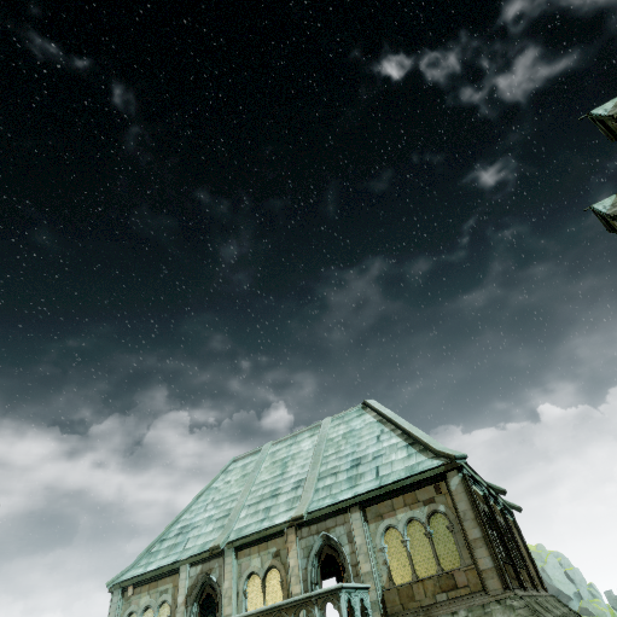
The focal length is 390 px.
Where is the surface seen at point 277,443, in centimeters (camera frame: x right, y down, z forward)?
(-182, 837, 2541)

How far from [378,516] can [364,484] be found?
139cm

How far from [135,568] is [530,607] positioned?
61.8 feet

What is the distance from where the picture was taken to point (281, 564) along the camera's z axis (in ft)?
57.1

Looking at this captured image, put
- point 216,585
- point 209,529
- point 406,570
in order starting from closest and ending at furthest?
point 216,585
point 209,529
point 406,570

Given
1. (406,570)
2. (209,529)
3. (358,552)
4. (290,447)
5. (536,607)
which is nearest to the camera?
(536,607)

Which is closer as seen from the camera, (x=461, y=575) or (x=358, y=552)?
(x=461, y=575)

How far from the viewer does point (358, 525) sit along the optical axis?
53.5 ft

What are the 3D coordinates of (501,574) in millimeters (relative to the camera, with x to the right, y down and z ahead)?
(6483, 8707, 13203)

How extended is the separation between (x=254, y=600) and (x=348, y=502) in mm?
19063

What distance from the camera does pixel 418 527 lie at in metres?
26.8

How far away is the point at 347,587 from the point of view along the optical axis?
45.1 feet

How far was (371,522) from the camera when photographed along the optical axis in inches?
640

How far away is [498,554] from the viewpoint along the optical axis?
44.5 ft

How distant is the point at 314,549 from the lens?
55.3 ft

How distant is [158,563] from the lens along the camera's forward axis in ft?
68.6

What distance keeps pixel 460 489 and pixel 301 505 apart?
7071 millimetres

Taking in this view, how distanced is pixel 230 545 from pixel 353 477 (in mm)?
6468

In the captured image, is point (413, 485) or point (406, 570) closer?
point (413, 485)

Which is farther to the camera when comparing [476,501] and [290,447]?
[290,447]

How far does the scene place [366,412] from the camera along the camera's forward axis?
22623 mm

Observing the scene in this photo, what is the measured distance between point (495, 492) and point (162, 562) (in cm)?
1716

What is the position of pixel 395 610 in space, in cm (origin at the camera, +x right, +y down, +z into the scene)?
(317, 1054, 1441)
